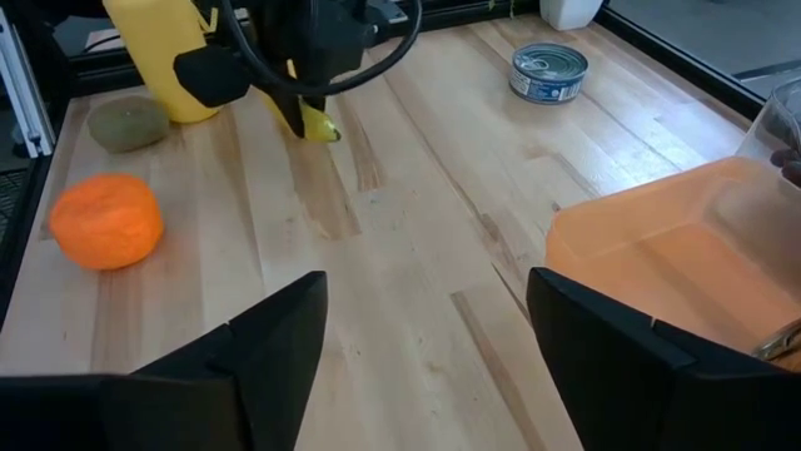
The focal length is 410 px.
To be in line with the translucent orange tray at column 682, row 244, the fingertips should slide 0.225 m to the right.
Reaching the blue-labelled metal tin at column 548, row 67 means the fingers travel 0.162 m to the right, 0.058 m up and 0.404 m forward.
From the fingertips, the distance to the orange fruit comes to 0.287 m.
Looking through the camera, the translucent orange tray is about 0.335 m away.
